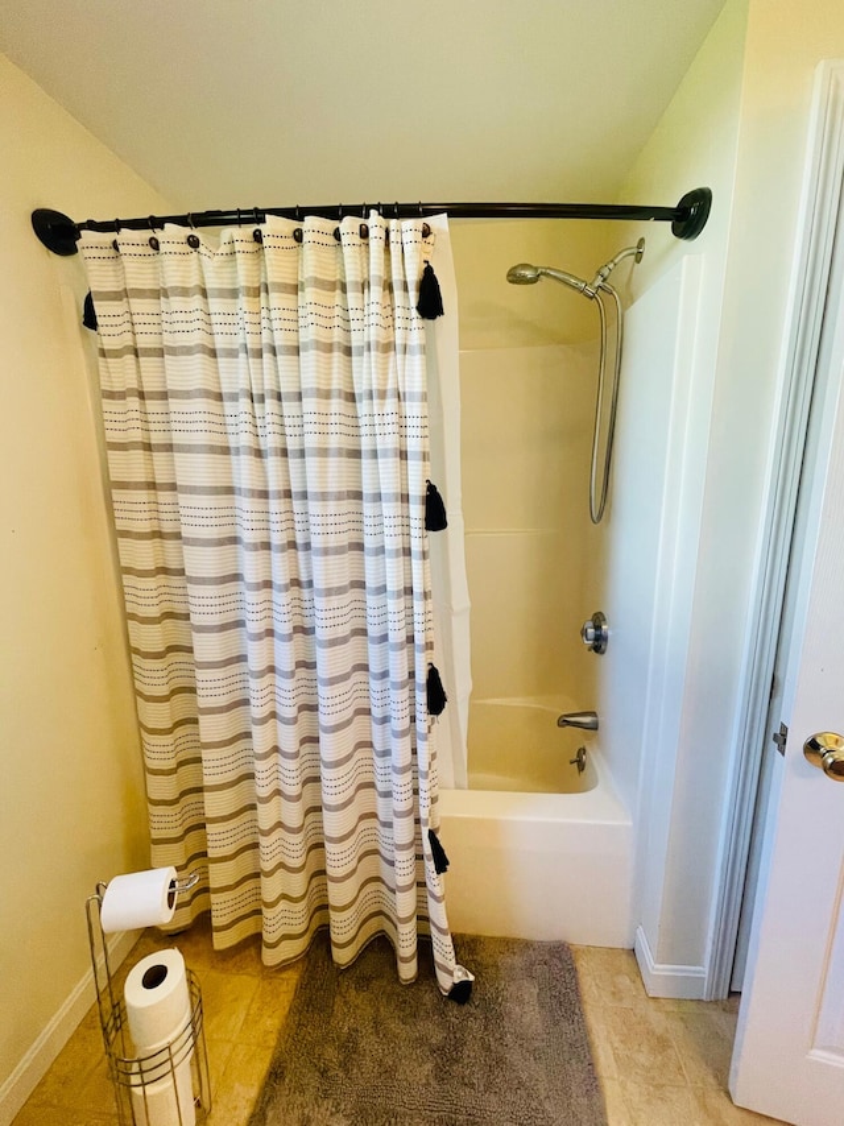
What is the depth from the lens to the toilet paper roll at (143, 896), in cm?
99.2
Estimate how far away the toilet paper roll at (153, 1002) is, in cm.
98.3
